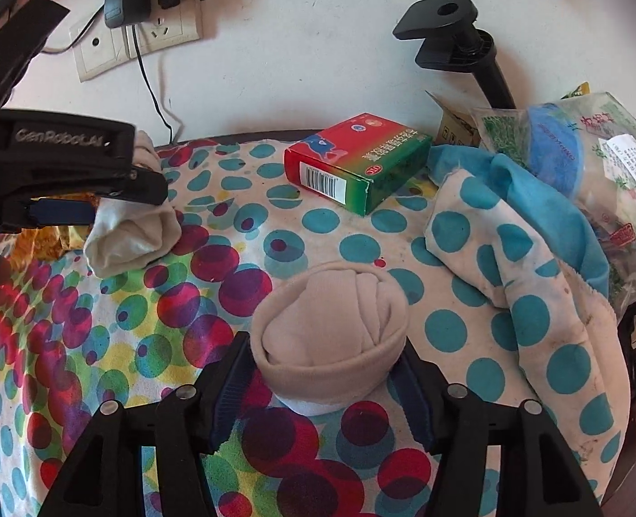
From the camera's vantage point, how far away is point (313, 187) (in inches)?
7.63

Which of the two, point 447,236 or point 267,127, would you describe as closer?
point 447,236

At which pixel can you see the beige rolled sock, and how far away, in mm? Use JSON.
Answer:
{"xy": [330, 326], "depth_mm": 100}

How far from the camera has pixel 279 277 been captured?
0.496 feet

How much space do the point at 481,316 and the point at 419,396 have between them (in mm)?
84

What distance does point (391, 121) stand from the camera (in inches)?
8.94

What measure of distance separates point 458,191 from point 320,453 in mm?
145

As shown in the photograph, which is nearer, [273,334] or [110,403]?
[110,403]

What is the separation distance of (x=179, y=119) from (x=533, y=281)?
1.159 feet

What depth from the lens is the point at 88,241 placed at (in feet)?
0.391

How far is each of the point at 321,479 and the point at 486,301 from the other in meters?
0.128

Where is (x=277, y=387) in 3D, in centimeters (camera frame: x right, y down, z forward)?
(-1.5, 4.8, 9.4)

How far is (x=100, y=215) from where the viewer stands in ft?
0.409

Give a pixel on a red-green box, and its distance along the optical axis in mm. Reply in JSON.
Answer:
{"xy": [356, 159], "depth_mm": 178}

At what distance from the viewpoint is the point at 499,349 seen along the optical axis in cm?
12.0

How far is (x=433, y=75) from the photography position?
23.2cm

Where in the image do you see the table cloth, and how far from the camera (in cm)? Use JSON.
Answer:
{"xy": [94, 366], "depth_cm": 11.1}

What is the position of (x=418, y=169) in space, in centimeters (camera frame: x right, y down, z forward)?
(8.7, -7.7, 22.0)

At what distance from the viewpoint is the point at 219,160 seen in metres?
0.229

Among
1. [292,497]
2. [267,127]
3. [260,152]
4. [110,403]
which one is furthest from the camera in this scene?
[267,127]
